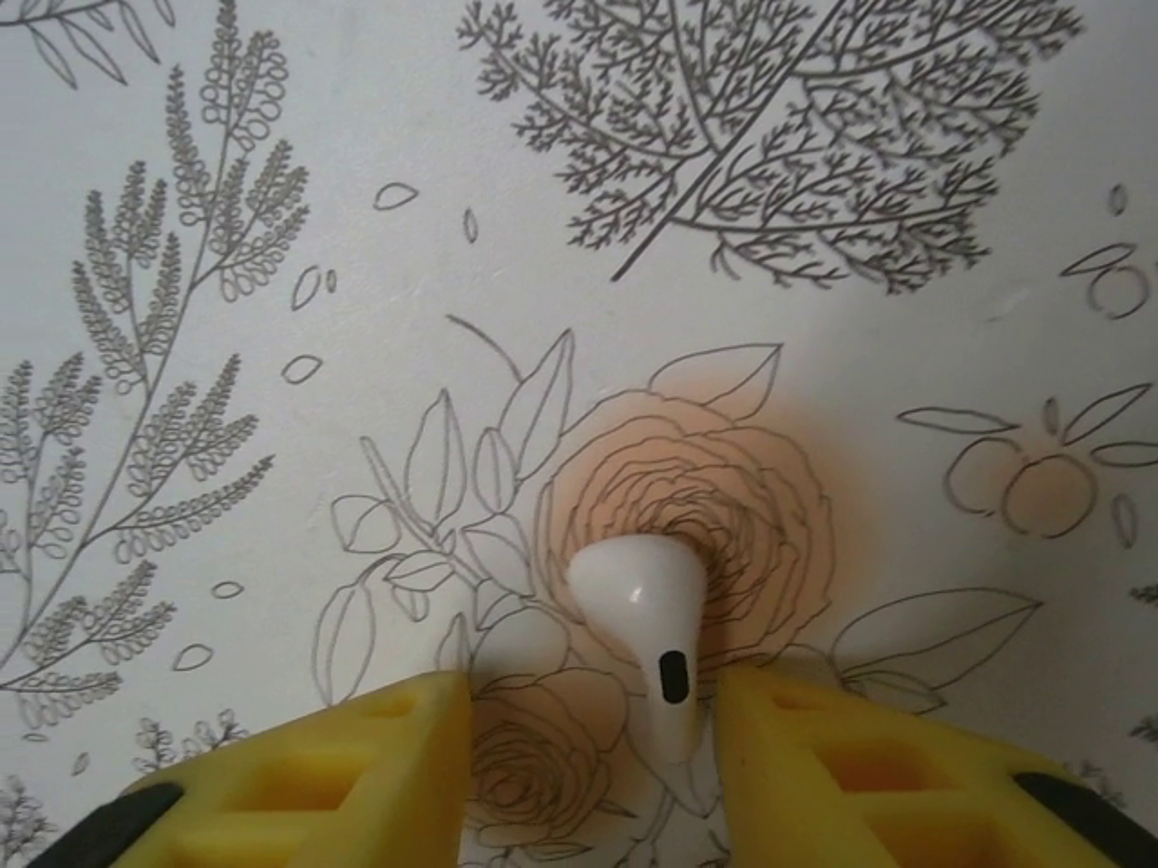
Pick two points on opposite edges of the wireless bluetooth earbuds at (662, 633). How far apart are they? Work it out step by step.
Real size ≈ 2.5 cm
Edge pixels: (616, 537), (699, 708)
Size in the image = √((699 − 616)² + (708 − 537)²) = 190 px
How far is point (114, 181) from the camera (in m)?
0.087
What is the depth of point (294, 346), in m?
0.089
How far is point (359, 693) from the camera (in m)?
0.101
